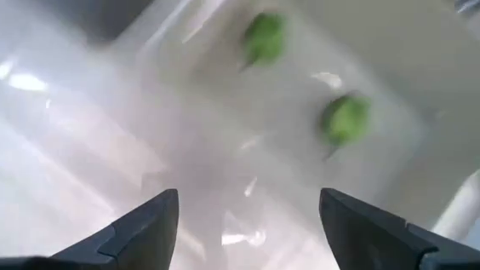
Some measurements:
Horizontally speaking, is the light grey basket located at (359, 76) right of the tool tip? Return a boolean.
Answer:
true
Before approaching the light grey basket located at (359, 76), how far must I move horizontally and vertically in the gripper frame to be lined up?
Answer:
right 9.3 cm, then up 3.6 cm
